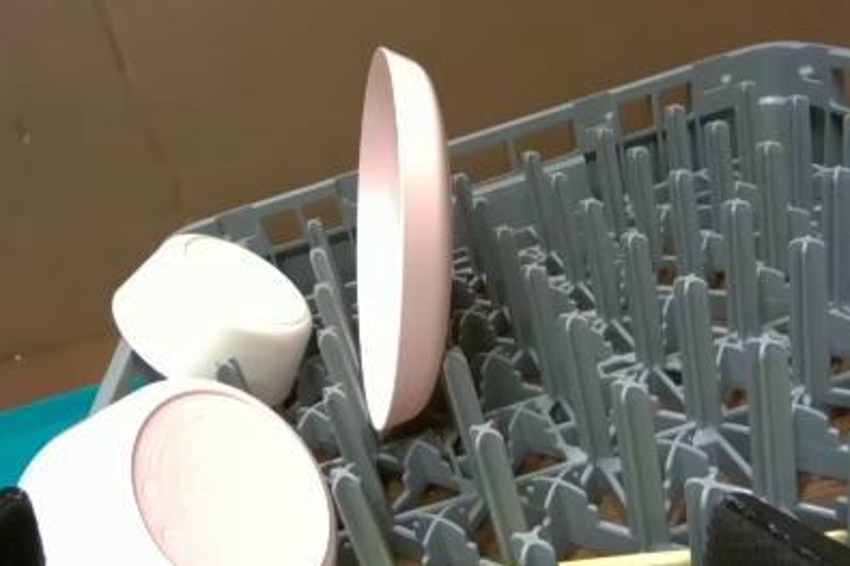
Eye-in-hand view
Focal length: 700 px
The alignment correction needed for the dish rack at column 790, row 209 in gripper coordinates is 26 cm to the right and 7 cm down.
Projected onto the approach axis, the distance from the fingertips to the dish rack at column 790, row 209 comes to 34 cm.
